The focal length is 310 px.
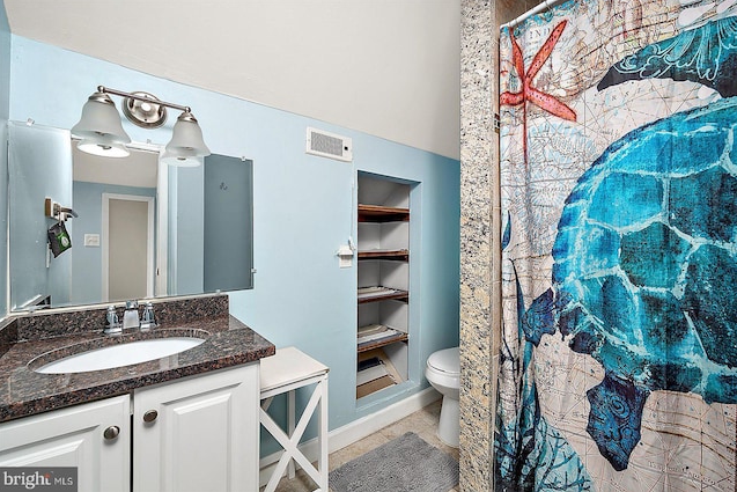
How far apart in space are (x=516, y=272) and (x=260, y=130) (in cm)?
148

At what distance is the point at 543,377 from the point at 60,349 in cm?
182

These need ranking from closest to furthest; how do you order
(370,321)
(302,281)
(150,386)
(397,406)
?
(150,386) < (302,281) < (397,406) < (370,321)

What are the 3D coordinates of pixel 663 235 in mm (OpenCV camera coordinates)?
(996, -35, 1064)

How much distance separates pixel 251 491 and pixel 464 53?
208cm

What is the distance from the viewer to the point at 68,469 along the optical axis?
0.82 metres

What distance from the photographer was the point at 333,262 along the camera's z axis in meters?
2.02

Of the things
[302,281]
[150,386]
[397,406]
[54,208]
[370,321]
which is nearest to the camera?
[150,386]

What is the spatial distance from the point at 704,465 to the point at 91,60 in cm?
263

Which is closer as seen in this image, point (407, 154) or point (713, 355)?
point (713, 355)

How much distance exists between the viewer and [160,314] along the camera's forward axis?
1402mm

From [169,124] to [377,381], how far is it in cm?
222

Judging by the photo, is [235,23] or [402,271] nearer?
[235,23]

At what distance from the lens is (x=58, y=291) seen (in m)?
1.23

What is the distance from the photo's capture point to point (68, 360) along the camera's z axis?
1.10 metres

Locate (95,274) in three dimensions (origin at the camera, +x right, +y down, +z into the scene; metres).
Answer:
(-1.13, 0.12, 1.30)

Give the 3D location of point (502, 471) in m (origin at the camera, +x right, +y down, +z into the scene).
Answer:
(0.61, 1.03, 1.43)

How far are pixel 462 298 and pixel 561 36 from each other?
47.2 inches

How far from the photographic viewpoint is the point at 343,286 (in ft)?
6.80

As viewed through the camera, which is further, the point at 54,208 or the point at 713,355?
the point at 54,208

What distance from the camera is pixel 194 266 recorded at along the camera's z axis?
1.53m

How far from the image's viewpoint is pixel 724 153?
96cm

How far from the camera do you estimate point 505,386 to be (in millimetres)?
1435
